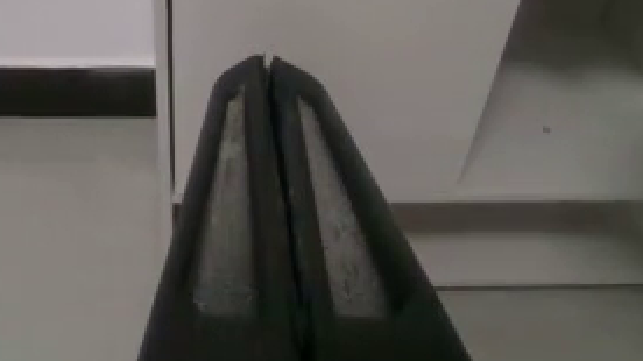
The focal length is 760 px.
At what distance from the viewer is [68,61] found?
811mm

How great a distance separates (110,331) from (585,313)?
0.448 m

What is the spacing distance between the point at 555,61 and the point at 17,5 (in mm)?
557

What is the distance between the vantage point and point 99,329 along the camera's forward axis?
68.9 cm

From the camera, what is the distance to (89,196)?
79.0cm

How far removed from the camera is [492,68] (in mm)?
565

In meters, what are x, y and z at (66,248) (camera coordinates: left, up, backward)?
(0.255, -0.068, -0.743)

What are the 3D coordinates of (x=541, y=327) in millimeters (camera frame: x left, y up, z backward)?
(-200, -135, -765)

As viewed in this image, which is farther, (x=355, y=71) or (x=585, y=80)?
(x=585, y=80)

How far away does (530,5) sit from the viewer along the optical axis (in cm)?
85.2

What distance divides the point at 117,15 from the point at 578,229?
517mm

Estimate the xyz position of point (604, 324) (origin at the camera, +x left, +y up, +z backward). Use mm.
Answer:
(-260, -133, -779)

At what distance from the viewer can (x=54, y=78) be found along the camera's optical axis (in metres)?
0.815

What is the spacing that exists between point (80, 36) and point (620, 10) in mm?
571

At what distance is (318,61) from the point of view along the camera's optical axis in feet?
1.730

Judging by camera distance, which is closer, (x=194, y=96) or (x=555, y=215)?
(x=194, y=96)

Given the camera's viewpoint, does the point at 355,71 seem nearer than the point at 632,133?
Yes

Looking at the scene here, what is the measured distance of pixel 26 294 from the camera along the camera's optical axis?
70.2 centimetres

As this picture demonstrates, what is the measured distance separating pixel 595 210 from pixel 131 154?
0.487 m

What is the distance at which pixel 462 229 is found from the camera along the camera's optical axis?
788mm

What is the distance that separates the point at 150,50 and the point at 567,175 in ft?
1.424
